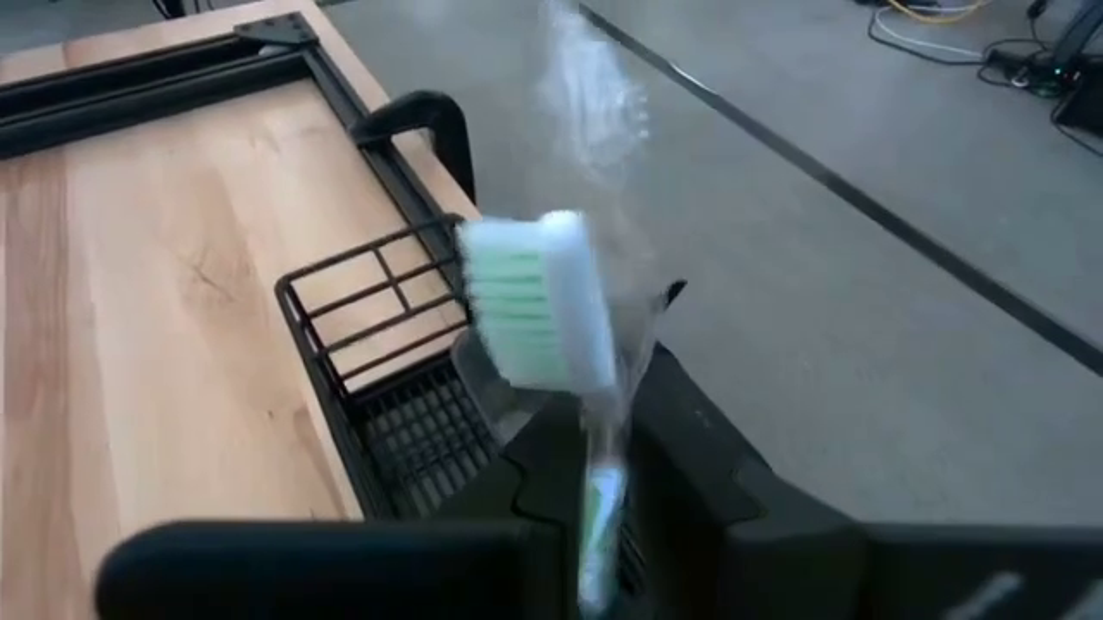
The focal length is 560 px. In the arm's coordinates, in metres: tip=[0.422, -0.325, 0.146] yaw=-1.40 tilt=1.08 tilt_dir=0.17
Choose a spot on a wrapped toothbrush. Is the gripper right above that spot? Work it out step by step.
Wrapped toothbrush: pixel (547, 307)
Going straight down, the gripper lands at: (578, 609)
Gap right in the picture: about -0.011 m
Gap up in the picture: about -0.001 m
Picture right, in the arm's axes = (cos(yaw), sin(yaw)) = (cos(-1.40), sin(-1.40)) = (0.170, -0.985)
Picture up, in the arm's axes = (-sin(yaw), cos(yaw)) = (0.985, 0.170)
Move = gap right * picture right + gap up * picture up = -0.011 * (0.170, -0.985) + (-0.001) * (0.985, 0.170) = (-0.003, 0.011) m
Target = tip + move = (0.422, -0.325) + (-0.003, 0.011) = (0.419, -0.314) m
Distance to move = sqrt((-0.003)^2 + 0.011^2) = 0.011 m
Lined up (within 0.02 m)? 0.011 < 0.02, so yes
